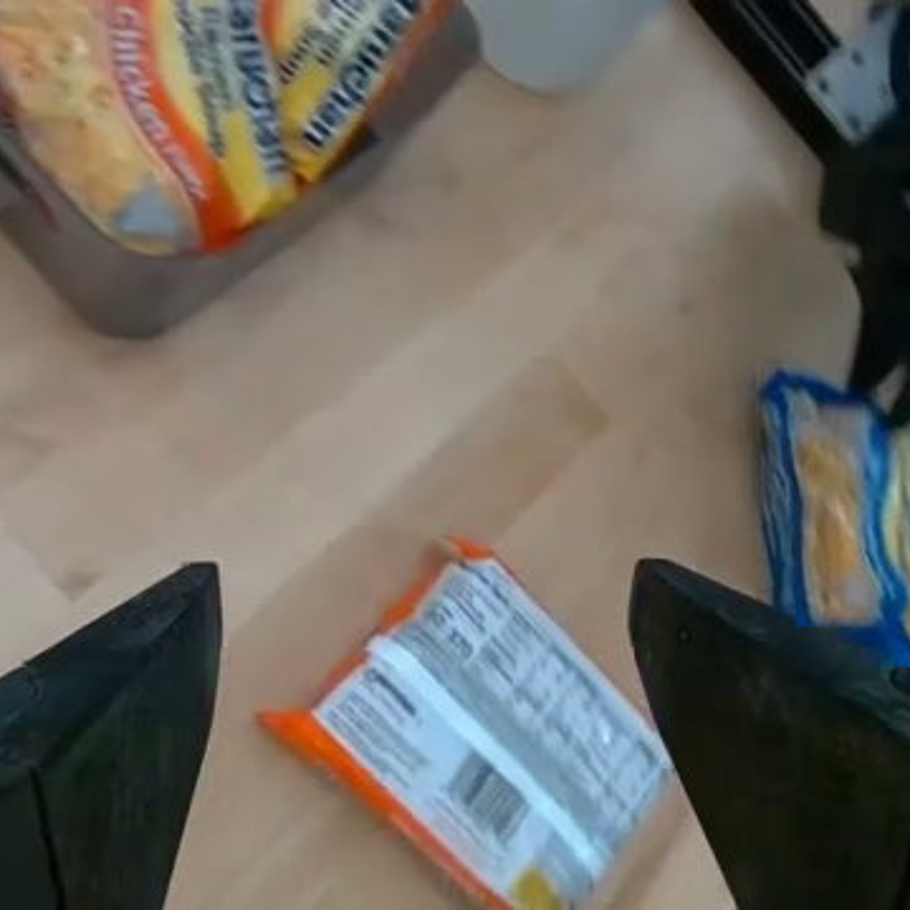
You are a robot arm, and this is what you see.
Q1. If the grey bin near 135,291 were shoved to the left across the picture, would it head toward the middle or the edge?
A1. the edge

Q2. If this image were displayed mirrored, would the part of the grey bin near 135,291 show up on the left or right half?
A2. right

